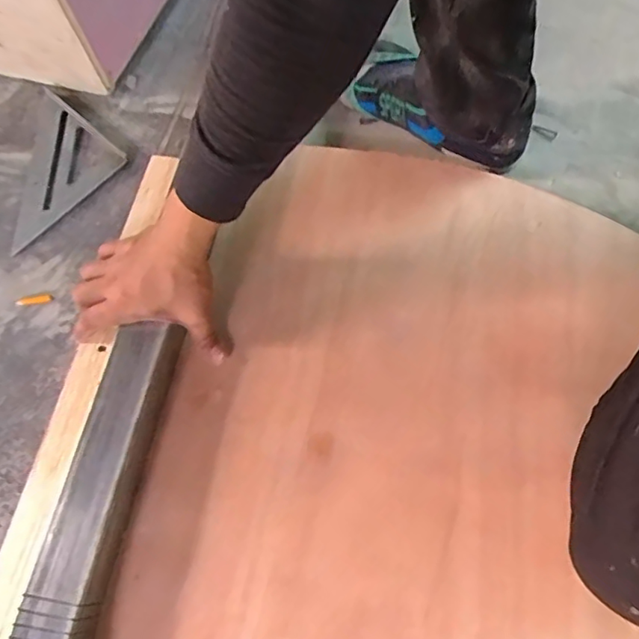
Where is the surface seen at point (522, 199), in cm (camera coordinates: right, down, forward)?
(22.1, -13.0, 58.5)

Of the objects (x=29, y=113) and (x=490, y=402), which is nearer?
(x=490, y=402)

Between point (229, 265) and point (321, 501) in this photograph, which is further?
point (229, 265)

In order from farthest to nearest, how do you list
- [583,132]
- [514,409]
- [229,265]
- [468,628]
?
1. [583,132]
2. [229,265]
3. [514,409]
4. [468,628]

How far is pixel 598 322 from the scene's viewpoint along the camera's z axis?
20.29 inches

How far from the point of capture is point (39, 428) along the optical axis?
55.1cm

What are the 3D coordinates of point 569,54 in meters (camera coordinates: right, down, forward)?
(0.320, -0.339, 0.691)

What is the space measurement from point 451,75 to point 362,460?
0.38 metres

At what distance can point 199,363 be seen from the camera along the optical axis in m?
0.53

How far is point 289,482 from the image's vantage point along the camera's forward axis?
1.563 ft

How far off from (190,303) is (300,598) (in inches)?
10.51

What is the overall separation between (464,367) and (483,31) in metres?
0.31

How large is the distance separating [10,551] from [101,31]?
56.6 cm

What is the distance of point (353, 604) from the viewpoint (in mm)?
439

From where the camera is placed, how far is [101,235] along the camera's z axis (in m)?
0.65

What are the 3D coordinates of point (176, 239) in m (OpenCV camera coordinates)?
(-0.123, -0.068, 0.467)

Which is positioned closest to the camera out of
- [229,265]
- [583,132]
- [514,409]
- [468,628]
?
[468,628]

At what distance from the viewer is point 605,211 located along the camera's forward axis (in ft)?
1.99

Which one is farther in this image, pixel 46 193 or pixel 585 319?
pixel 46 193

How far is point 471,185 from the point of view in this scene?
60.5cm

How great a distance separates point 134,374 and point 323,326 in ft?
0.61

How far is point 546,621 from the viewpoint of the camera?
0.43 m

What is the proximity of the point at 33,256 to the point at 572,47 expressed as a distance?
71.8cm
